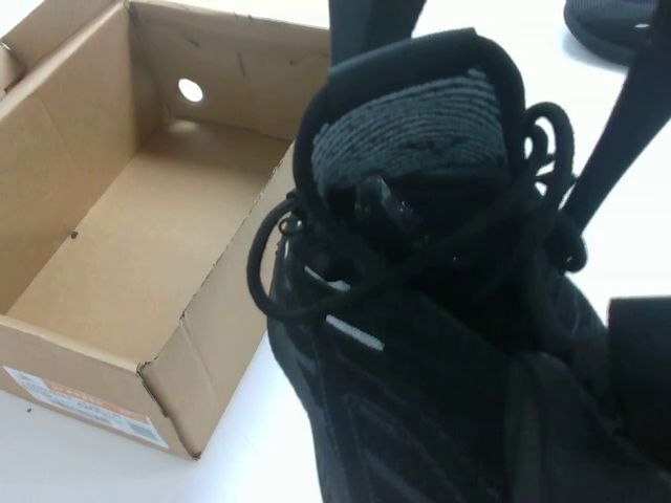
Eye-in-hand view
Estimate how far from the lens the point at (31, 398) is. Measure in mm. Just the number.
460
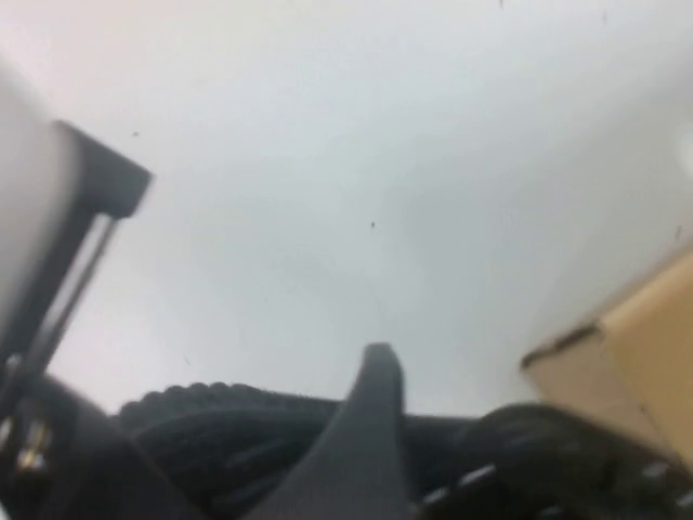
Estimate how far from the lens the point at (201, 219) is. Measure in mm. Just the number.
436
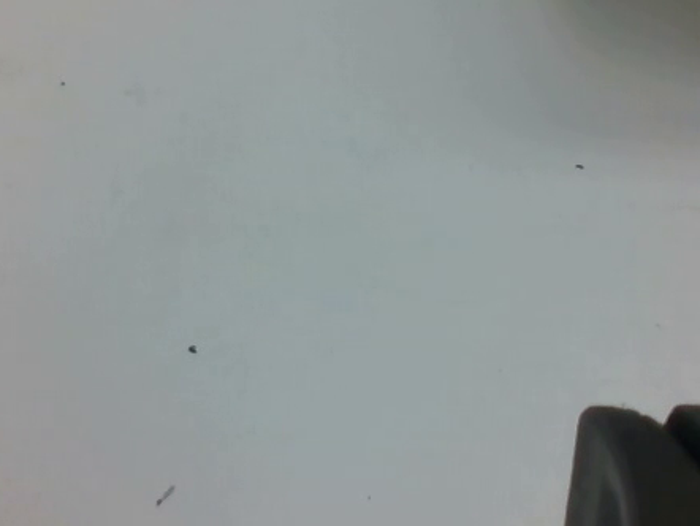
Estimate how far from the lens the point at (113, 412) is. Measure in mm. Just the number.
269
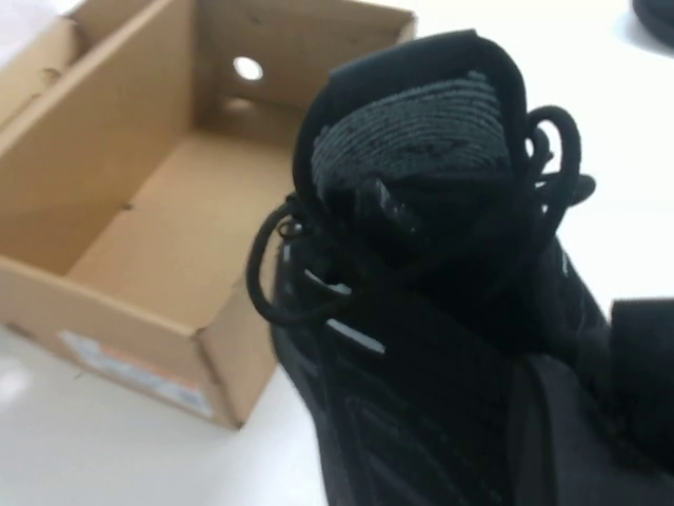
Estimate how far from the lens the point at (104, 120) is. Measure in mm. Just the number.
526
